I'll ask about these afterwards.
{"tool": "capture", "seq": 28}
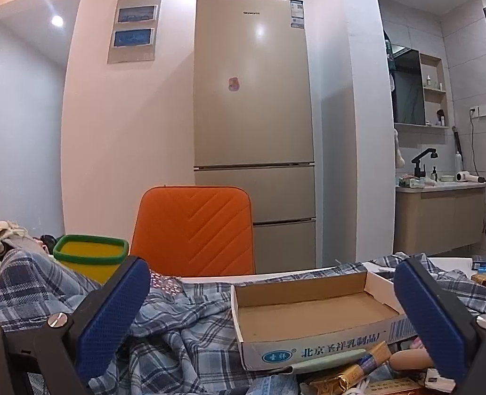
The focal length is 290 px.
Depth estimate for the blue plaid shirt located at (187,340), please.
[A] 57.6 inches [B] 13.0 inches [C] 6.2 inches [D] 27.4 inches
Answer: B
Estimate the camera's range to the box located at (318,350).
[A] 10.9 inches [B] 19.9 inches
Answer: A
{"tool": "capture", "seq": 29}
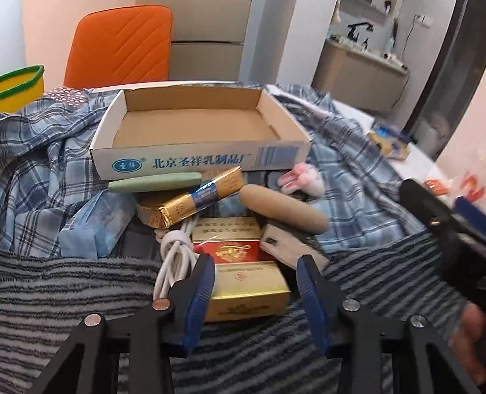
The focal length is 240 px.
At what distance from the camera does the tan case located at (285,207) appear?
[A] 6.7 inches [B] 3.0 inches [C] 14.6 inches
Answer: A
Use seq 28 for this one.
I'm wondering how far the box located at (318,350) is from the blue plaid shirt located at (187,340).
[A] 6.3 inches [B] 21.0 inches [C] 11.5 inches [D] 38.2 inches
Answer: A
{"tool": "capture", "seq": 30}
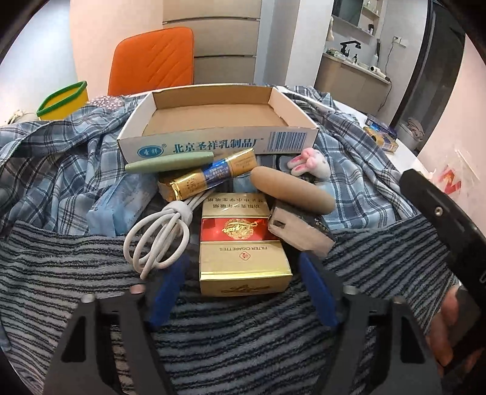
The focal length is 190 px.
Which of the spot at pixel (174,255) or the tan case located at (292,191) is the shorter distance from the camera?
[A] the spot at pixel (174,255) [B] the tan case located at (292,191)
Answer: A
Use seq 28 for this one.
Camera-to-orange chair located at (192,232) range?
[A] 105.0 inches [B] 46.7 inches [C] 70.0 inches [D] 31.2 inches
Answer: D
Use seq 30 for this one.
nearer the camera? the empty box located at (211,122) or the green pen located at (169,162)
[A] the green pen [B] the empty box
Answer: A
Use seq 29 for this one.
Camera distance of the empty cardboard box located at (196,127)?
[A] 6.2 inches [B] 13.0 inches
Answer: B
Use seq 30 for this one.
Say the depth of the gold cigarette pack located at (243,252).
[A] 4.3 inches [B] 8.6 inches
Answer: A
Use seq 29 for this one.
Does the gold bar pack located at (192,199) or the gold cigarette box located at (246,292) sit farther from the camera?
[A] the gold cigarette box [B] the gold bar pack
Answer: B
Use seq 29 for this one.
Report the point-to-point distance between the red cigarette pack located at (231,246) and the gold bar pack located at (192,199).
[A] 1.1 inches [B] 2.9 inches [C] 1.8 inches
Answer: C
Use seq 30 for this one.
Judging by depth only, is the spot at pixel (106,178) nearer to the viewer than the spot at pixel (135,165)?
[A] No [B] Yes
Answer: A
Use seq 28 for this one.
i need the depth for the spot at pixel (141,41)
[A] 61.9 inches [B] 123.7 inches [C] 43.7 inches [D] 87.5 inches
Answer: A
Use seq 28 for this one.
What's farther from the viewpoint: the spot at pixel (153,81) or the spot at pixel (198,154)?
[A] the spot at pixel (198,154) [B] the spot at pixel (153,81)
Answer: B
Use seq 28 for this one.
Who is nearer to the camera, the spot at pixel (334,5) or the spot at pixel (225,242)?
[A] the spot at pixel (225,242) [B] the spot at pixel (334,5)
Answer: A
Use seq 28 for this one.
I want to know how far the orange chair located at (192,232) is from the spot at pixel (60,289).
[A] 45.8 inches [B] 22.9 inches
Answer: B
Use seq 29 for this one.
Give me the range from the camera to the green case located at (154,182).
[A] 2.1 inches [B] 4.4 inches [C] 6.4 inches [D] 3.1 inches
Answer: C
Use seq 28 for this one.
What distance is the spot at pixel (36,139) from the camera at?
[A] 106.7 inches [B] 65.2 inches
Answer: A
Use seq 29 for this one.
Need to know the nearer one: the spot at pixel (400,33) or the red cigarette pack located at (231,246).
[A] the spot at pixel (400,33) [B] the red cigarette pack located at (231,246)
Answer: B
